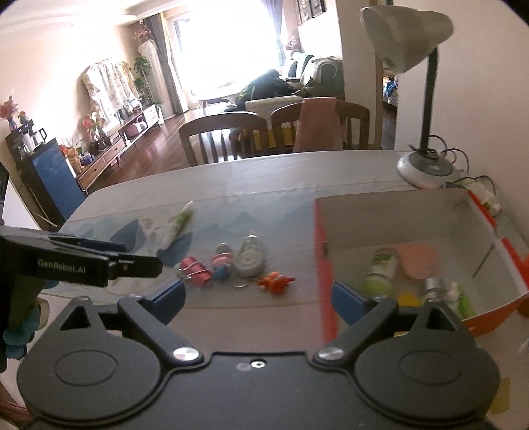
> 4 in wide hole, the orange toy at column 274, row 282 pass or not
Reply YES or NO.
YES.
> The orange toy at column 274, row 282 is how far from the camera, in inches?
~13.9 in.
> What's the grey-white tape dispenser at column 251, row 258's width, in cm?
~4.9 cm.
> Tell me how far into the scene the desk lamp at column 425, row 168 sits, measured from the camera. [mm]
~484 mm.
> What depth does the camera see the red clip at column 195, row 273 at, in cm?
~37.1 cm.
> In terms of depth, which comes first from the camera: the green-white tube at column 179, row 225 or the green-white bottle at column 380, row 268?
The green-white bottle.
